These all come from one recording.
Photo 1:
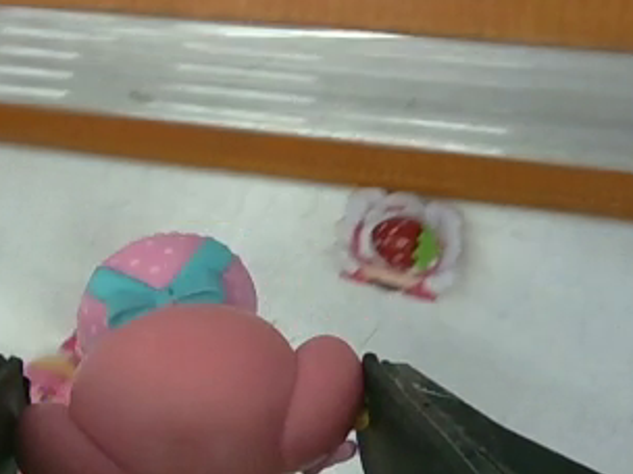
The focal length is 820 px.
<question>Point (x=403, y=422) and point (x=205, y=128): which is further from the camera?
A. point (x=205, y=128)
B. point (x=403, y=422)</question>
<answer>A</answer>
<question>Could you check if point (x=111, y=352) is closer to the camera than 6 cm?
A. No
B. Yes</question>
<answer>A</answer>
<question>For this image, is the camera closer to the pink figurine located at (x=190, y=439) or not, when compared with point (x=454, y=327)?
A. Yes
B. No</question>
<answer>A</answer>
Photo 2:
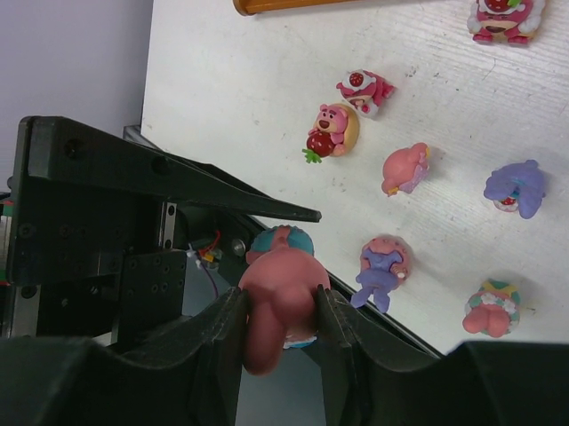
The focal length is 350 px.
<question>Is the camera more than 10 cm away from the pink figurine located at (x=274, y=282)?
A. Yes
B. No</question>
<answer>A</answer>
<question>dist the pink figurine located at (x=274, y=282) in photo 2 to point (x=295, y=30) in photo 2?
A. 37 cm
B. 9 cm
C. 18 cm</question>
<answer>A</answer>
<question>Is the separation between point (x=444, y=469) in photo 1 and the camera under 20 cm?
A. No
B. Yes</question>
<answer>B</answer>
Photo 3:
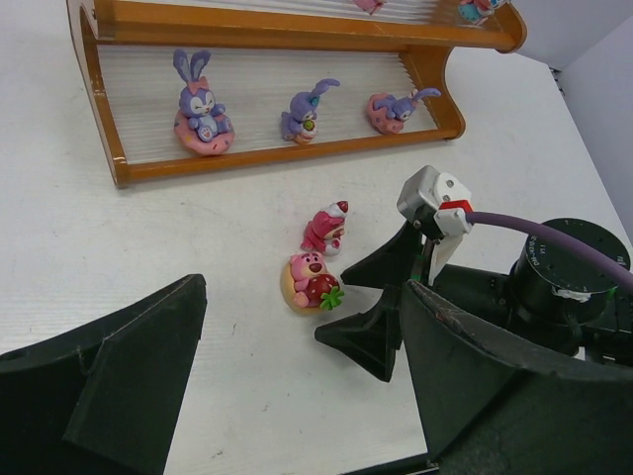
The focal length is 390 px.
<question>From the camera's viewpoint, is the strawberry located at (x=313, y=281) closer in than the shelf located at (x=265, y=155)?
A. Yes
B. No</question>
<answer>A</answer>
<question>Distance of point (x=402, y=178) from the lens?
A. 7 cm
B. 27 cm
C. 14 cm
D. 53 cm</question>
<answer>D</answer>
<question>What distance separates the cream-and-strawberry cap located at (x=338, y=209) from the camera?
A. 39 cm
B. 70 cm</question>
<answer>A</answer>
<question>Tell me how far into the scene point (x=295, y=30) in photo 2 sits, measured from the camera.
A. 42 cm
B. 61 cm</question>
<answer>A</answer>
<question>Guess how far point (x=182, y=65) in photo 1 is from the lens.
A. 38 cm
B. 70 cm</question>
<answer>A</answer>
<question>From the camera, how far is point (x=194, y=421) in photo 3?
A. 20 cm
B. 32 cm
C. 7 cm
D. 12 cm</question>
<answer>B</answer>
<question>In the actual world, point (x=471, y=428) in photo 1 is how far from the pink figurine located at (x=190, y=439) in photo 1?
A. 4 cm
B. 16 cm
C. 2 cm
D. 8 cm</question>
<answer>A</answer>
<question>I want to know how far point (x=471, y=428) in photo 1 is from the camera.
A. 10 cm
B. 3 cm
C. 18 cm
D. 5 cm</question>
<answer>A</answer>
